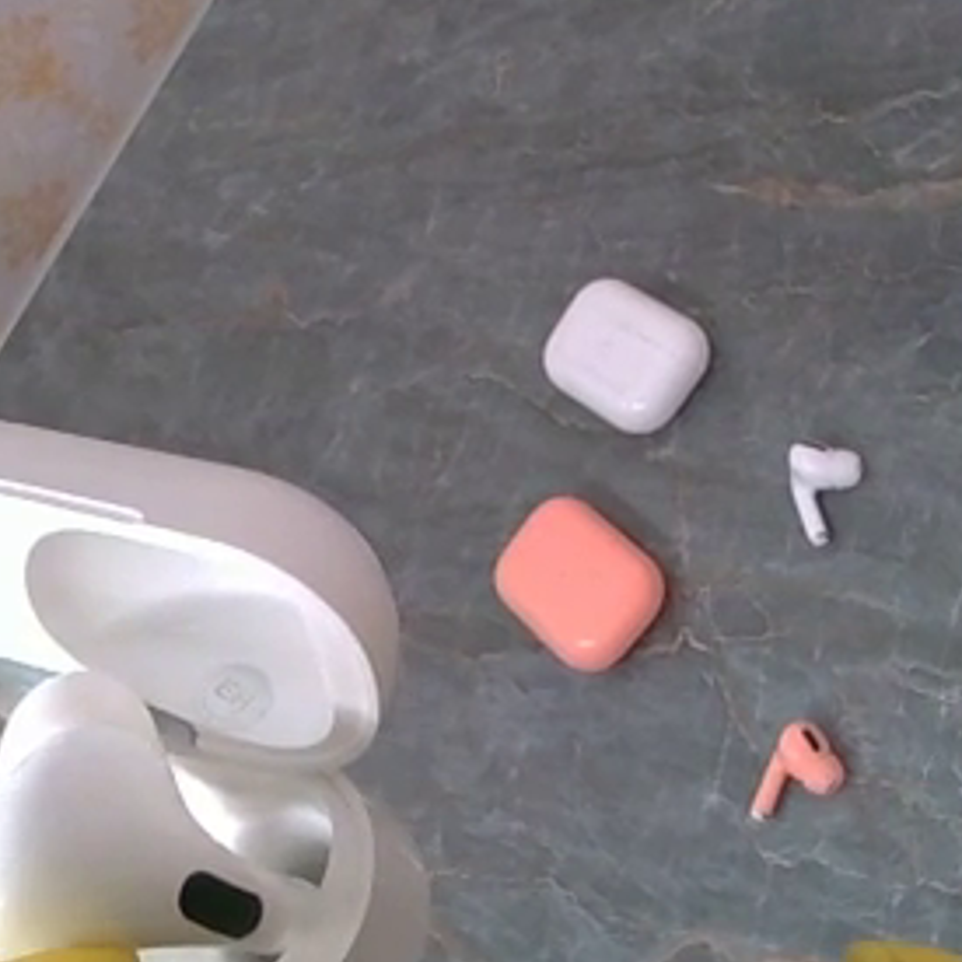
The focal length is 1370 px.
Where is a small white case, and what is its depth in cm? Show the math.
Location: (627, 358)
Edges: (591, 407), (659, 305)
Size in pixels = sqrt((659 - 591)**2 + (407 - 305)**2) = 123 px
True size ~ 4.2 cm
Distance from the camera = focal length * true size / size in pixels = 1370 * 4.2 / 123 = 46.8 cm
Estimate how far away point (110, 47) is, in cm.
79.5
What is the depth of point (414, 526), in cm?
52.6
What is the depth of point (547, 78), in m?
0.567
